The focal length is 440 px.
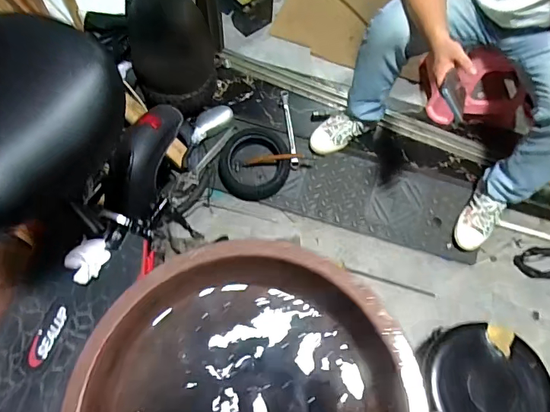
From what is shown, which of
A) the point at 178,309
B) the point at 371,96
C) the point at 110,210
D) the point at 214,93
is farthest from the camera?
the point at 214,93

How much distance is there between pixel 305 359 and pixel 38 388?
55.7cm

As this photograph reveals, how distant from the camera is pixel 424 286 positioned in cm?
135.9

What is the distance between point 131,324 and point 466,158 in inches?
50.58

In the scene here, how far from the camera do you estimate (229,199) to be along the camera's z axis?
4.795ft

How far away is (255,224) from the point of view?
1.43m

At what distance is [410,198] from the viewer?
4.732 feet

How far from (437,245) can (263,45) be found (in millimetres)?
977

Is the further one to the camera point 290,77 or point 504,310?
point 290,77

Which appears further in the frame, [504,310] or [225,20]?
[225,20]

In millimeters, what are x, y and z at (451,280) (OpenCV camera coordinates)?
(548, 230, 1350)

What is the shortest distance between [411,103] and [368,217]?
0.47m

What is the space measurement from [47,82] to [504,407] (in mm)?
1159

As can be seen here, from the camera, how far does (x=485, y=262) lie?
4.558 feet

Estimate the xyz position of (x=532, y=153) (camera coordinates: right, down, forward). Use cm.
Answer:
(66.3, -13.4, 111.6)

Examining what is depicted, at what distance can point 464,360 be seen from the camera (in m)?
1.08

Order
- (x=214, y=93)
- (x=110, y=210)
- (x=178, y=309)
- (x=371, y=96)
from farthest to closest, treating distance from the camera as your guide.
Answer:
(x=214, y=93)
(x=371, y=96)
(x=110, y=210)
(x=178, y=309)

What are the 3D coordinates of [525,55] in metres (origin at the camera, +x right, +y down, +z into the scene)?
(0.670, -0.402, 1.163)

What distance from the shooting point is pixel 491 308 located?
4.368 ft

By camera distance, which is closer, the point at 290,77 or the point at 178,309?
the point at 178,309

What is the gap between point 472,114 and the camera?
1.50 m

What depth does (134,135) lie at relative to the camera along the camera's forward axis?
0.92 meters

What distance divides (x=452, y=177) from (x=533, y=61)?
1.410 feet
